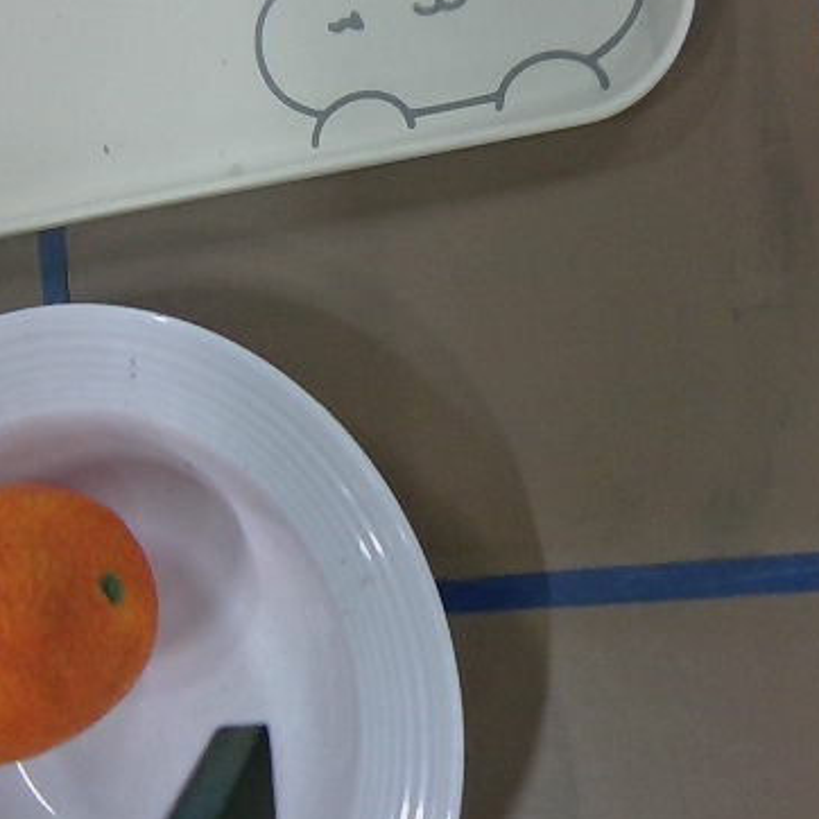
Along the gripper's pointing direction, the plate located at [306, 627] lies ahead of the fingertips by 127mm.
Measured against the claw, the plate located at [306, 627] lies left.
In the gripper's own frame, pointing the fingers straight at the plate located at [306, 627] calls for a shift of 68mm to the left and 30mm down.
